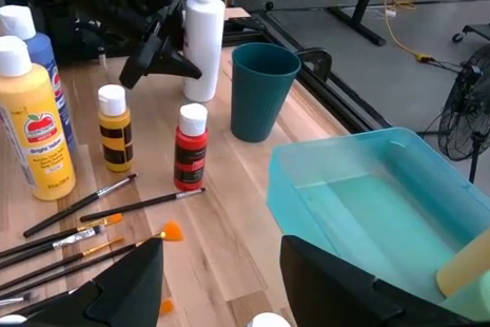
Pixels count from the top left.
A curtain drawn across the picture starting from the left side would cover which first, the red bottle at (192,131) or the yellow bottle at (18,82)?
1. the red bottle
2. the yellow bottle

2

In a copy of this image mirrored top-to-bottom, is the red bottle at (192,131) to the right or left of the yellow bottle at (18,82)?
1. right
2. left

1

